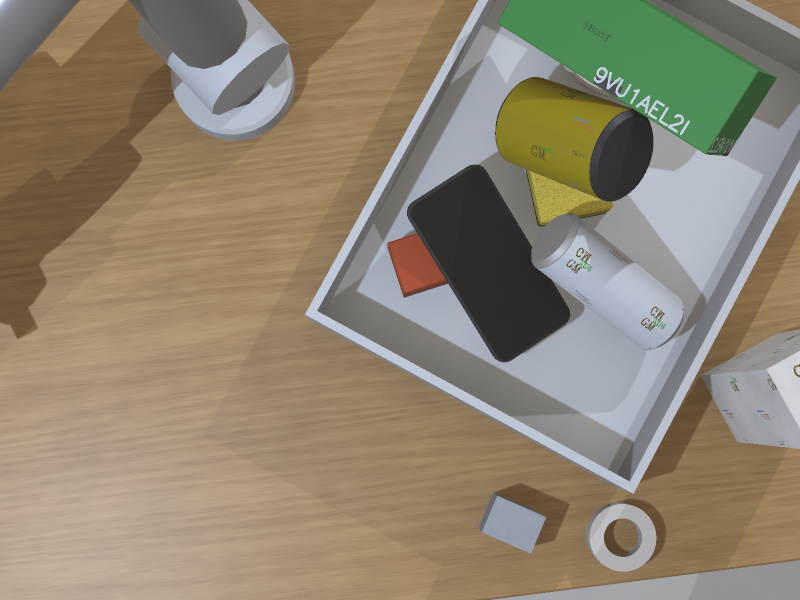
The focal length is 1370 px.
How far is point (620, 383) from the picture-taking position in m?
1.18

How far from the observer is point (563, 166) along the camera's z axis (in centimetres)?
106.4

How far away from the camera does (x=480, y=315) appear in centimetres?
113.5

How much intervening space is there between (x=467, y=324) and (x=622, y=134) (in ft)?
0.74

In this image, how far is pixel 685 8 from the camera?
3.905 ft

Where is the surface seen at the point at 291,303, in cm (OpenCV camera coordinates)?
(-9.4, 0.3, 118.2)

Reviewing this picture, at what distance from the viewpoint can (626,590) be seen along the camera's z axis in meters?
1.85

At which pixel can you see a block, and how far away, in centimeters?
(512, 522), 112.4 centimeters

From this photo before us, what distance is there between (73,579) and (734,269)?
0.61 m

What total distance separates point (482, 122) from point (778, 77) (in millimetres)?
261

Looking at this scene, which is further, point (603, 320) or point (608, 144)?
point (603, 320)

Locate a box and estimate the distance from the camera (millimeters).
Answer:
[648,64], 1040 millimeters

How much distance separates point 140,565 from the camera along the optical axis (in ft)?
3.82

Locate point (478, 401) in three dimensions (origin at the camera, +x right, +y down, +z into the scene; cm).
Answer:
(6.3, 8.2, 110.1)

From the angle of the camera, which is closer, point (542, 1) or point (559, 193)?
point (542, 1)

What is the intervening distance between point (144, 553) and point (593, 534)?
0.38 metres

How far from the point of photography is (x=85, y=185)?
1.19 m

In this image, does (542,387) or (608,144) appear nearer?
(608,144)

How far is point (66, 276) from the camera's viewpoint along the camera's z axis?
1.18 m
